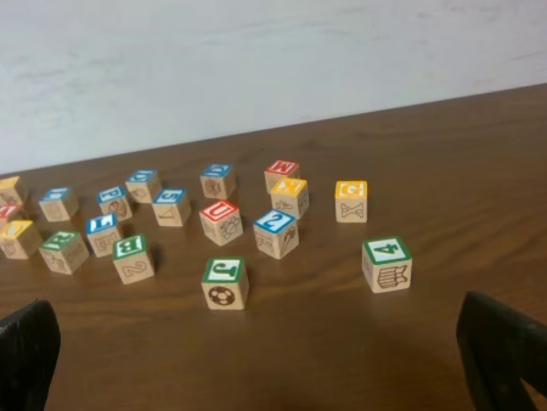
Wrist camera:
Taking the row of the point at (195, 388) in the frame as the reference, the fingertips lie above it.
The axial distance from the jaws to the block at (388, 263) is 17.7 cm.
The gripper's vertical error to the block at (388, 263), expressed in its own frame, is 10.2 cm down.
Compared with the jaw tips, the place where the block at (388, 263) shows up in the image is higher.
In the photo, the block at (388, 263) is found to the right of the gripper.
